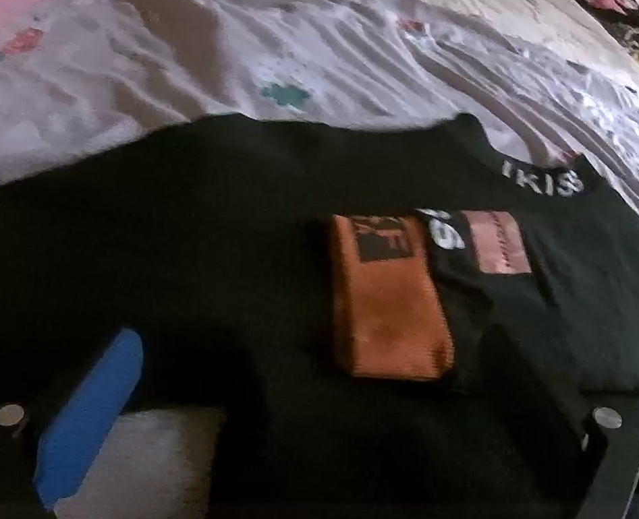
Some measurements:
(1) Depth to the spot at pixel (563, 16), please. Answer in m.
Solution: Approximately 0.872 m.
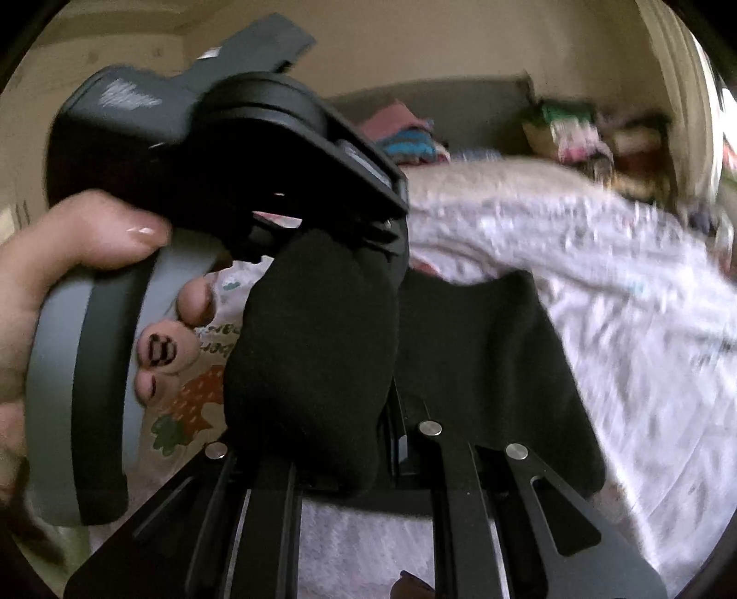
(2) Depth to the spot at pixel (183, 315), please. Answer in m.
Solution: Approximately 0.083 m.
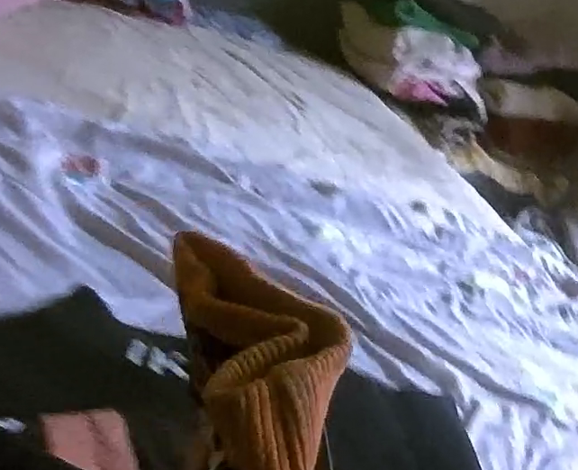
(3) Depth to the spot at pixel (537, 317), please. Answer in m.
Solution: Approximately 0.648 m.
